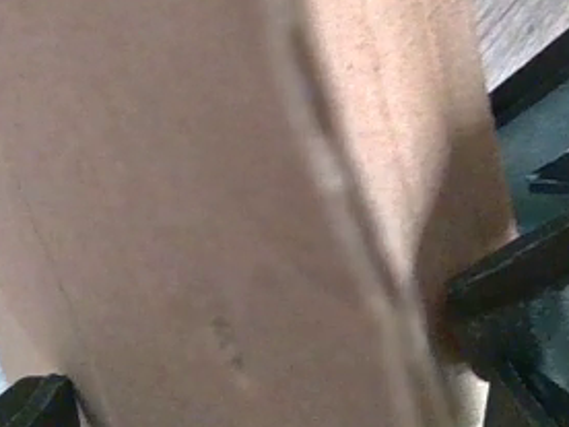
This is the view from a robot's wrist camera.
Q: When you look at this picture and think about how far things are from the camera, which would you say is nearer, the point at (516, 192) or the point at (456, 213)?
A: point at (456, 213)
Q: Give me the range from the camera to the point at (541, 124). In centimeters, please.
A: 10.5
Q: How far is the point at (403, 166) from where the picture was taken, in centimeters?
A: 8.4
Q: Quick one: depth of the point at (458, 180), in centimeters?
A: 9.0
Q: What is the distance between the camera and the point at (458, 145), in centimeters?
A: 8.9
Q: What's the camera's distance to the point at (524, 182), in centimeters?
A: 11.3
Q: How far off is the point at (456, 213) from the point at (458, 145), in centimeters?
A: 0.8
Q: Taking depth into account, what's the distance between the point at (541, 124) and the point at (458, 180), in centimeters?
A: 2.2
